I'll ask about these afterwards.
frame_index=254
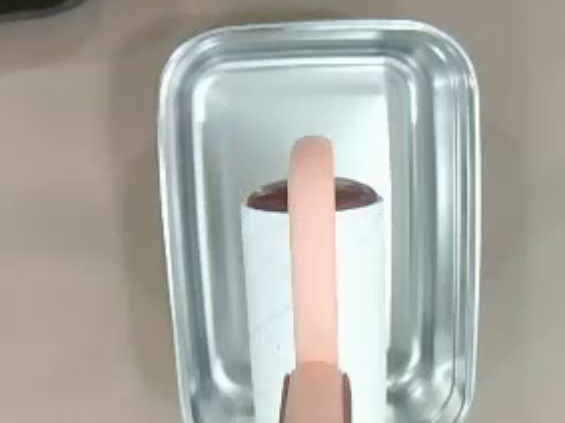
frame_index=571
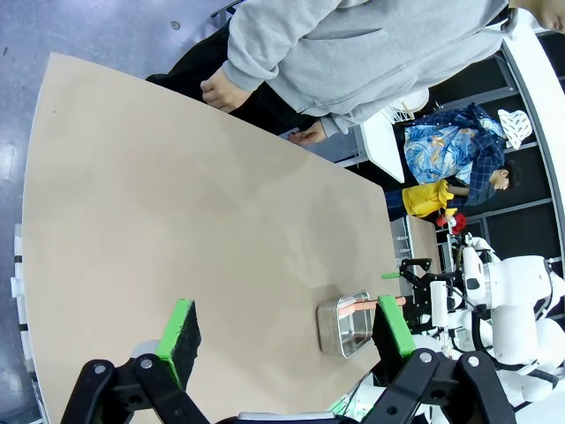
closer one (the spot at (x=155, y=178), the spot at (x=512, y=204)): the spot at (x=155, y=178)
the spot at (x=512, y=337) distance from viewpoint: 45.4 cm
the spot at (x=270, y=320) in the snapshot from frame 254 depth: 19.9 cm
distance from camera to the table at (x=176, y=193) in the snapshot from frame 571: 42.0 cm
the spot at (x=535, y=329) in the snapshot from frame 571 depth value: 45.1 cm
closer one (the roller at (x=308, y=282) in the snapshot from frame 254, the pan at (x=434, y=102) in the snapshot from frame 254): the roller
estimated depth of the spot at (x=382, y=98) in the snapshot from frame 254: 33.6 cm
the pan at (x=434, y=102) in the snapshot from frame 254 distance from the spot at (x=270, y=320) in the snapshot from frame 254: 16.2 cm
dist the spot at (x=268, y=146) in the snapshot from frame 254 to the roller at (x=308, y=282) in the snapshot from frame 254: 16.5 cm
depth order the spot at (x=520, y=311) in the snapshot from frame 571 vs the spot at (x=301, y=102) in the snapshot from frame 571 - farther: the spot at (x=301, y=102) in the snapshot from frame 571
